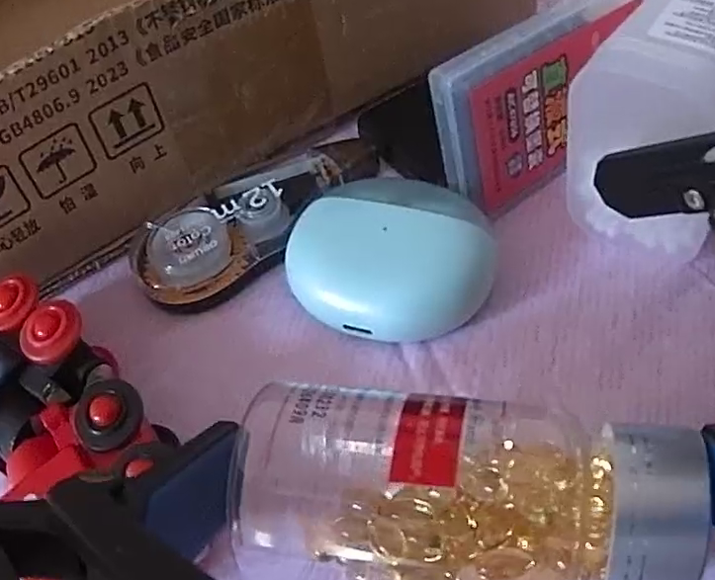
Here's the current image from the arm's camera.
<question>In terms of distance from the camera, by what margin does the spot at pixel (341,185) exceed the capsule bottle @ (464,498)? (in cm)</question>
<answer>9.5 cm.</answer>
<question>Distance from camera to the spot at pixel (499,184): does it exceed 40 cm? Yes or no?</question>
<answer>No.</answer>
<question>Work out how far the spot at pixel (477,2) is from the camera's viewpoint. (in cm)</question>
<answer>25.3 cm.</answer>
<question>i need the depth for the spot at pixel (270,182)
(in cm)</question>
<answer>23.3 cm.</answer>
